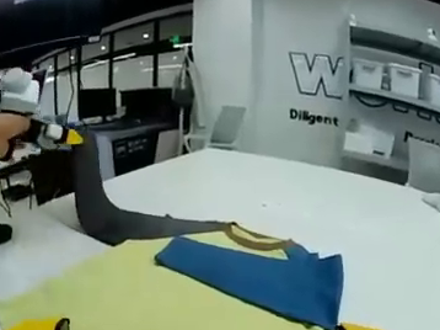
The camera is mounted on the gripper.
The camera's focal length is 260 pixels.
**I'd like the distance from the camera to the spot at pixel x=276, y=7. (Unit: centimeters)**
Around 251.0 centimeters

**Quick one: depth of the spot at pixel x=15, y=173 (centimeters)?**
Around 311.4 centimeters

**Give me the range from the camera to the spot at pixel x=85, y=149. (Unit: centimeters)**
Around 43.7 centimeters

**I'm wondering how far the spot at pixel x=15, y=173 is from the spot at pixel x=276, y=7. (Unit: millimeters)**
Around 4252 millimeters

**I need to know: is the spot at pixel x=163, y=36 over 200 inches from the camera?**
No

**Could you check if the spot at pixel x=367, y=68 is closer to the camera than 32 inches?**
No

